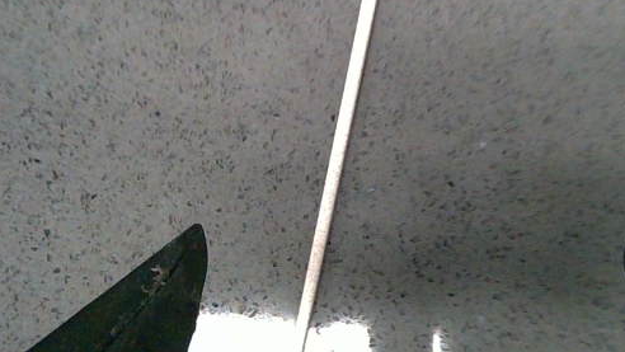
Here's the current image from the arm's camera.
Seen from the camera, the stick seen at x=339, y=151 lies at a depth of 8.9 inches.
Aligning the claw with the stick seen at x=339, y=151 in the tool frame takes 0.8 inches left and 2.1 inches down.
